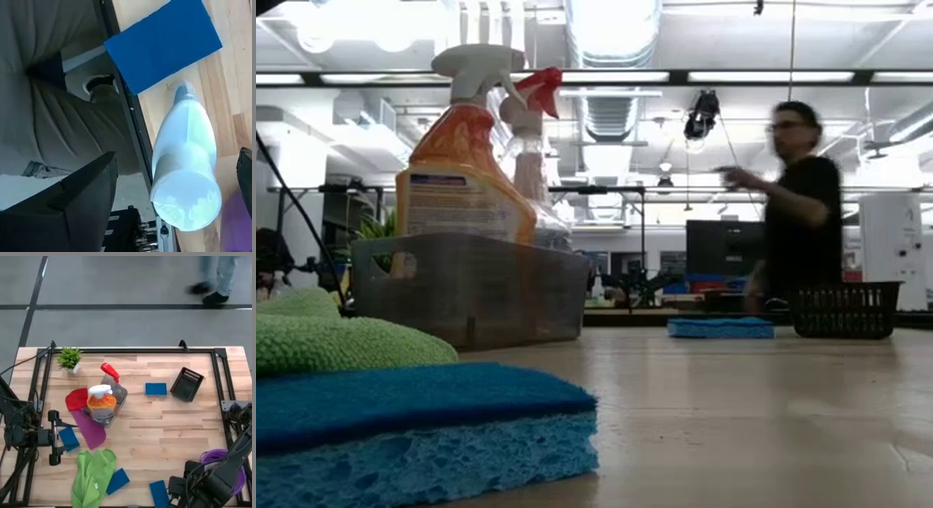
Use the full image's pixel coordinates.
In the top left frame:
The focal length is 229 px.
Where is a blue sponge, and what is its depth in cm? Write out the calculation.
Pixel: (163, 44)
Opposite edges: (117, 67), (209, 16)
Span in pixels = √((209 − 117)² + (67 − 16)²) = 105 px
True span ≈ 10.3 cm
Distance = focal length × true span / span in pixels = 229 × 10.3 / 105 = 22.5 cm
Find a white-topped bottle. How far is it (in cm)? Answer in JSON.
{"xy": [185, 162], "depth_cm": 8.9}
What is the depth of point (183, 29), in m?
0.22
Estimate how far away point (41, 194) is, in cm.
6.6
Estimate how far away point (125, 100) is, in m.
0.26
